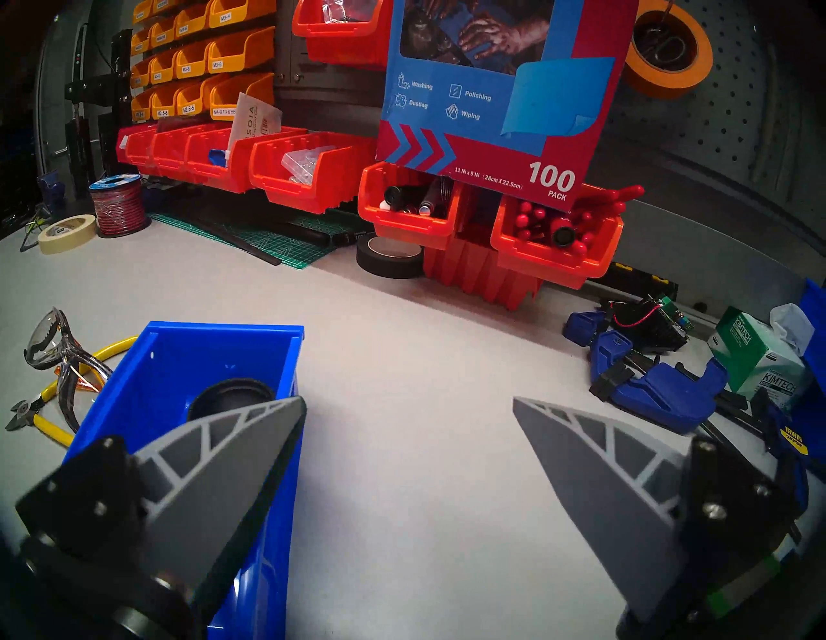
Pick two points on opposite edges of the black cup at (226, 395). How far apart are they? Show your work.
True size: about 5.0 cm
Edges: (191, 404), (267, 385)
Apparent size = sqrt((267 - 191)^2 + (404 - 385)^2) = 78 px
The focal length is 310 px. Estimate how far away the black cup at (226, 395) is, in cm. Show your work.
Depth = focal length * true size / apparent size = 310 * 5.0 / 78 = 19.9 cm
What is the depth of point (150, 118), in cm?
53.0
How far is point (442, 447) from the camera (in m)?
0.23
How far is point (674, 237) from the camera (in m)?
0.34
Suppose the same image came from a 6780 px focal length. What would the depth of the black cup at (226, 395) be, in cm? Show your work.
Depth = focal length * true size / apparent size = 6780 * 5.0 / 78 = 434.6 cm
